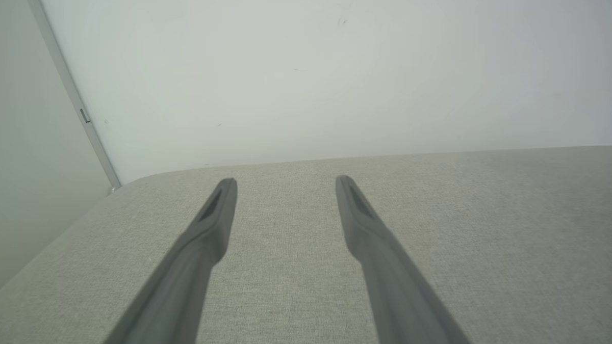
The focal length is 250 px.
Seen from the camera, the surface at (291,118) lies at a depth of 0.637 m.
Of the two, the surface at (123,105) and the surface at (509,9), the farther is the surface at (123,105).
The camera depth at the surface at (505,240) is 0.269 m.
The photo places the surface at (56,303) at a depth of 0.240 m.
